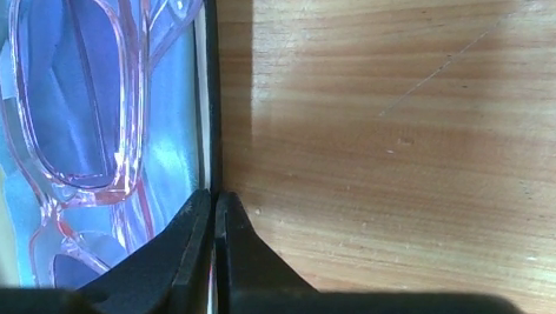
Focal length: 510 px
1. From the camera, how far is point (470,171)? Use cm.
~12.6 cm
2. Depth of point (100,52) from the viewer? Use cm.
~12.0 cm
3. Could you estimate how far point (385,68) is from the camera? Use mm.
~119 mm
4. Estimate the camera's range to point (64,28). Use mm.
~119 mm
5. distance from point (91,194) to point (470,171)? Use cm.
~10.0 cm
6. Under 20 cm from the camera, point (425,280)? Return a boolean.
true
